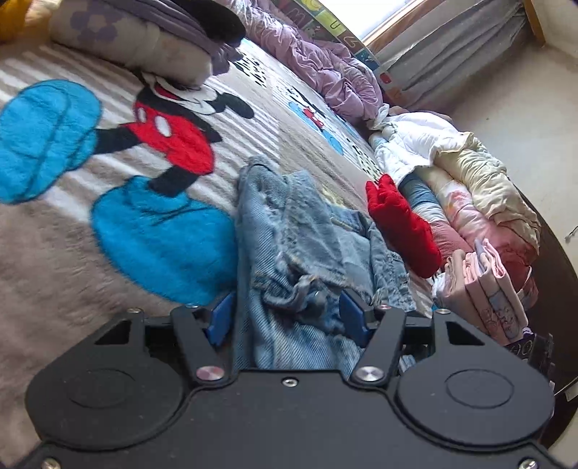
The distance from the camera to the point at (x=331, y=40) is 1323 mm.
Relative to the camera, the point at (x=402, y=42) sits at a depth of 1337 mm.
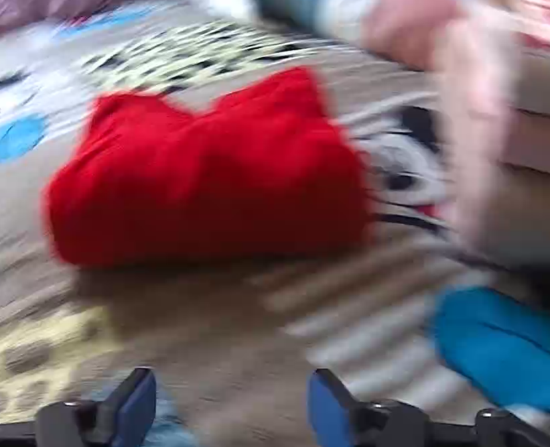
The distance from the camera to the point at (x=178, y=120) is 347 mm.
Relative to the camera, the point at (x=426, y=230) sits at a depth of 325 mm.
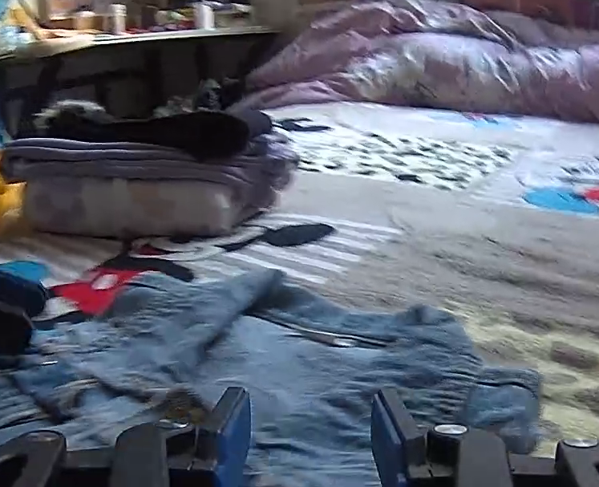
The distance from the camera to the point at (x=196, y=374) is 275 mm.
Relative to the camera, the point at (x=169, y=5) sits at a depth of 2249 mm.
